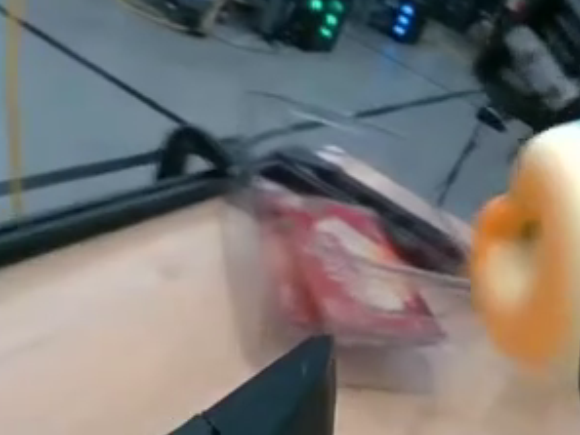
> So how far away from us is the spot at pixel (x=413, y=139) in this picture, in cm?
It's about 381.0cm away.
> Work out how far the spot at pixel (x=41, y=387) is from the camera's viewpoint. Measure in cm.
Roughly 34.7cm from the viewpoint.
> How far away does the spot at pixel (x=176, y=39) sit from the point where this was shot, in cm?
Roughly 408.7cm.
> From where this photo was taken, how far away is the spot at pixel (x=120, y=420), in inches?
The camera is 13.5in from the spot at pixel (x=120, y=420).
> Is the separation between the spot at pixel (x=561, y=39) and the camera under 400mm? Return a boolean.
true
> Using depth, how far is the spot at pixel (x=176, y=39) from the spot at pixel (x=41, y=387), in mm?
approx 3956mm
